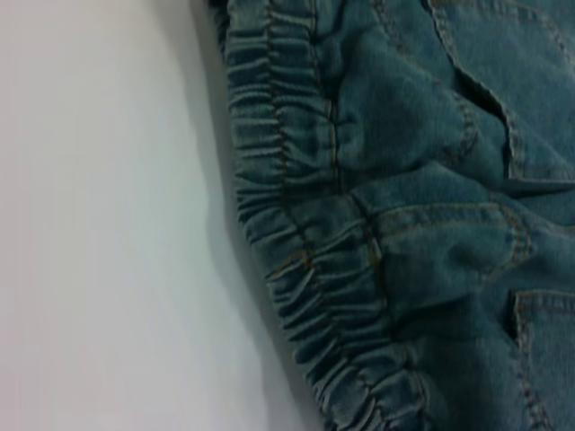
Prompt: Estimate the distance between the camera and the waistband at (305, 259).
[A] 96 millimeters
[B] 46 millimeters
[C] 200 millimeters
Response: C

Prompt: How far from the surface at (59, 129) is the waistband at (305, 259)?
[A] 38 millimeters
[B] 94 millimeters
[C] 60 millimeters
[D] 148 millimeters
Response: B

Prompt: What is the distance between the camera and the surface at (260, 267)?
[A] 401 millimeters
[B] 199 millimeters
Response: B

